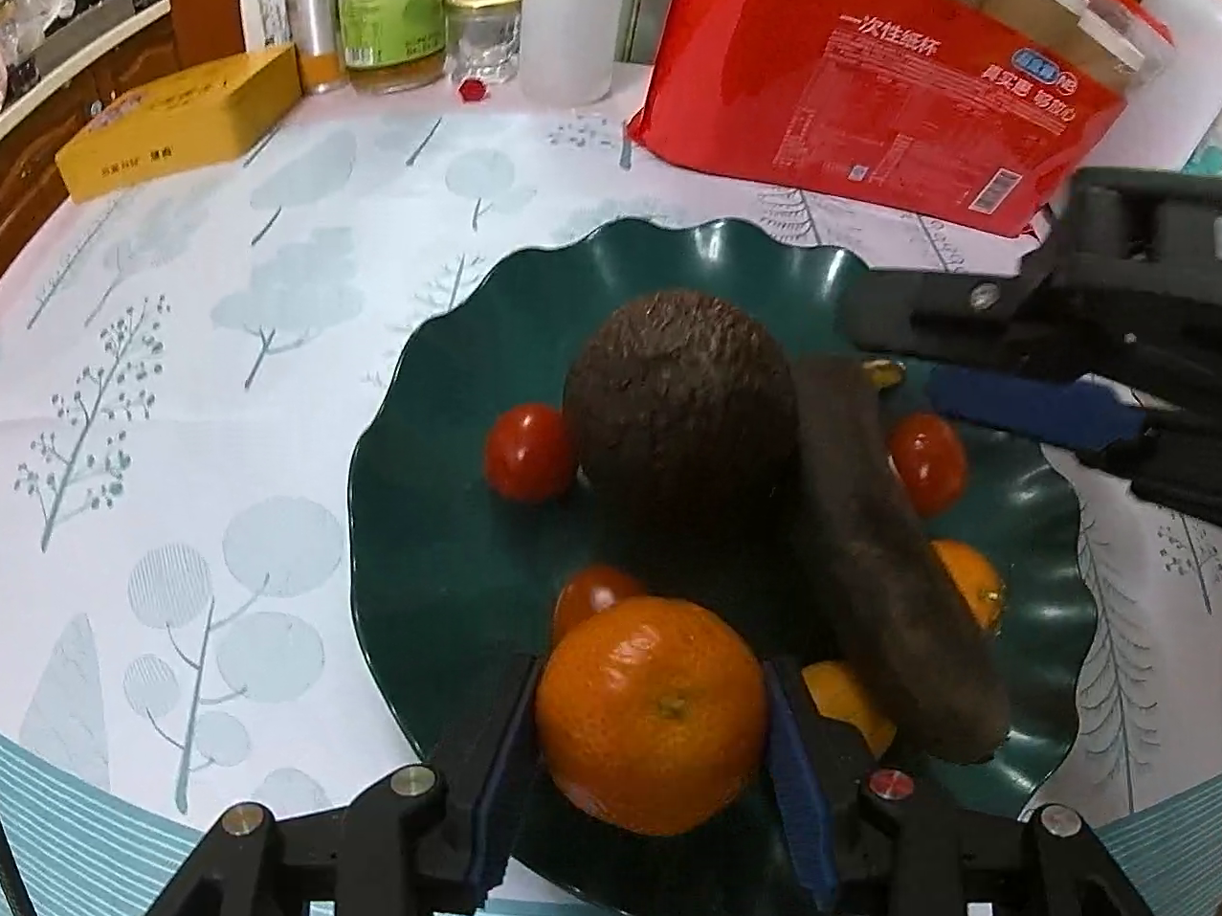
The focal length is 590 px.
Treating the picture as a map oriented with south at the top, which is further south: the small yellow fruit near 835,688 or the avocado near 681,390?

The avocado.

Using screen coordinates where y increases downward, is the dy needed to move a cursor from the small yellow fruit near 835,688 to the avocado positive or negative?

Negative.

Suppose two grippers wait at opposite side edges of the image. Which one, right or left, has the longer reach to the small yellow fruit near 835,688?

Left.

